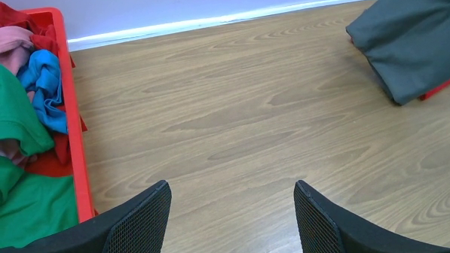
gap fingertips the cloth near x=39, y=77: 14.7 inches
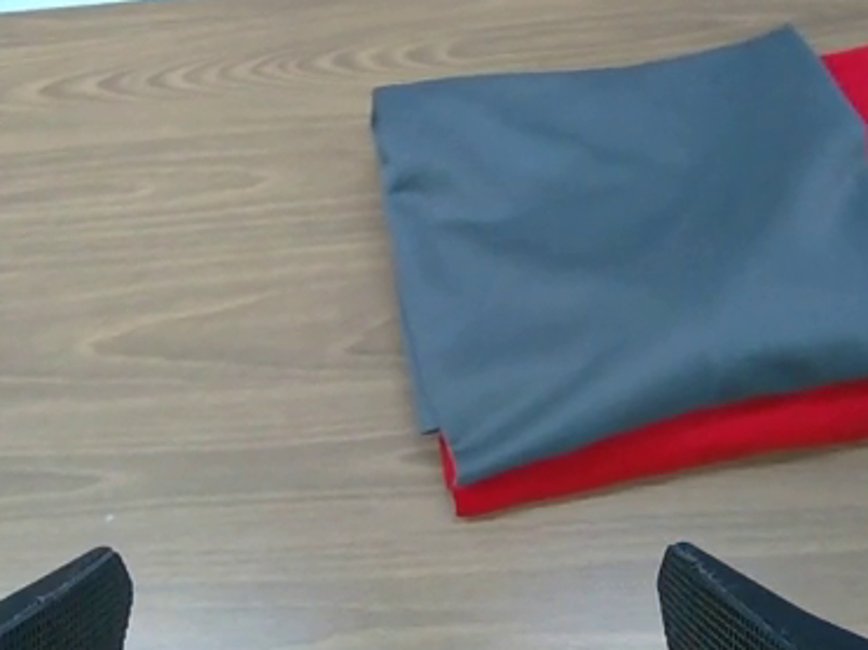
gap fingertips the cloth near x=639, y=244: 11.1 inches
